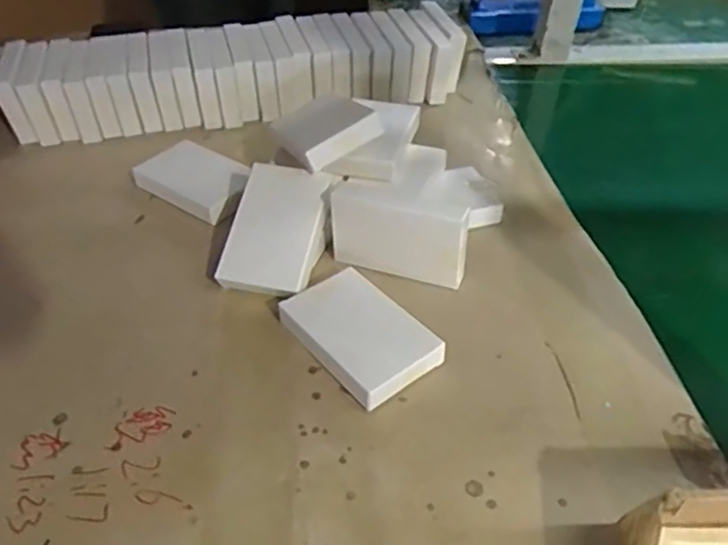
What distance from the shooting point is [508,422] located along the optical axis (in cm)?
43.3

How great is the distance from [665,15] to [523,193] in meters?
0.569

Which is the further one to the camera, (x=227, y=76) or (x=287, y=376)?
(x=227, y=76)

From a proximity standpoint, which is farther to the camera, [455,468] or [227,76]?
[227,76]

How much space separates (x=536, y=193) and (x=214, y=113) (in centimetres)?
35.7

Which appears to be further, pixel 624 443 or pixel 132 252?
pixel 132 252

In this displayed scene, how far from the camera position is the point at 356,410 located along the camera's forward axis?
441 mm

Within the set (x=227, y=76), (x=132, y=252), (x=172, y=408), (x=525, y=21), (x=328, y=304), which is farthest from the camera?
(x=525, y=21)

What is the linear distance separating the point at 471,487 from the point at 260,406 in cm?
15.4

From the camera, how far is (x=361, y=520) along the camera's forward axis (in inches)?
14.99

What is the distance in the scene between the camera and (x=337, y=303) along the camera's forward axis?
1.628 ft

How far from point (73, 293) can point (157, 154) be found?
177mm

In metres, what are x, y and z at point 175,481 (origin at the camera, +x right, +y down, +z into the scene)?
(-0.119, 0.131, 0.400)

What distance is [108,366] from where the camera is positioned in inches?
18.32

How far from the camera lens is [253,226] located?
20.60 inches

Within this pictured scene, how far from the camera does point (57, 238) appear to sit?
0.610 meters

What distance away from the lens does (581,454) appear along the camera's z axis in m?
0.415

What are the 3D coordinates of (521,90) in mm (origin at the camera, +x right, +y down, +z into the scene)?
(214, -247, 865)

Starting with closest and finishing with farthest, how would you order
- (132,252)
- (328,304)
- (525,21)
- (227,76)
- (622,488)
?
(622,488) → (328,304) → (132,252) → (227,76) → (525,21)

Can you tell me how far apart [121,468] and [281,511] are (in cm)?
11.1

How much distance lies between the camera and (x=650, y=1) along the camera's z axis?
3.350ft

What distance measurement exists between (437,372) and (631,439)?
0.136 metres

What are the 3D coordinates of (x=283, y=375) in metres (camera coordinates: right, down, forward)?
(-0.059, 0.075, 0.467)
